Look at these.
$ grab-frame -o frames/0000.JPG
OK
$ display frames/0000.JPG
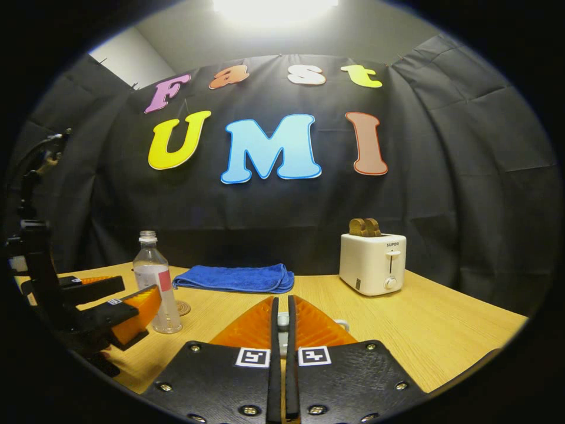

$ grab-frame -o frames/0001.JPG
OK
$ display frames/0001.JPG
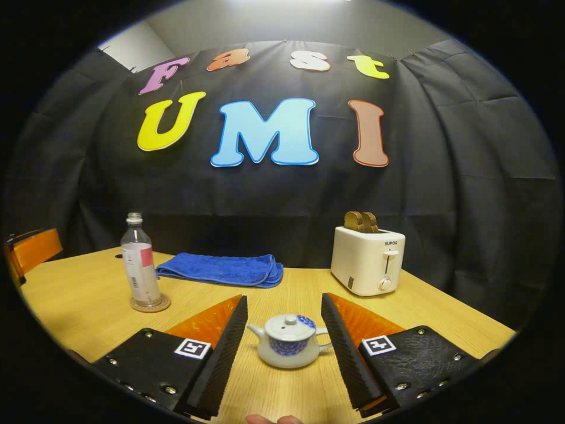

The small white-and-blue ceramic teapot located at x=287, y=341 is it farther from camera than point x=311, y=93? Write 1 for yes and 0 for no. 0
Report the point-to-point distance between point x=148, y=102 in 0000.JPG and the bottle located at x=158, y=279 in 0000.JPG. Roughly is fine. 1.14 m.
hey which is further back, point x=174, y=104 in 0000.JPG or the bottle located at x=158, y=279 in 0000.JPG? Point x=174, y=104 in 0000.JPG.
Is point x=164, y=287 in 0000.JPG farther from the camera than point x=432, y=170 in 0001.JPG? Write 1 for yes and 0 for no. 0
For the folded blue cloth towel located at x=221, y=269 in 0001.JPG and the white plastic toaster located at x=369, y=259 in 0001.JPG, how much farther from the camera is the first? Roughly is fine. 0.12 m.
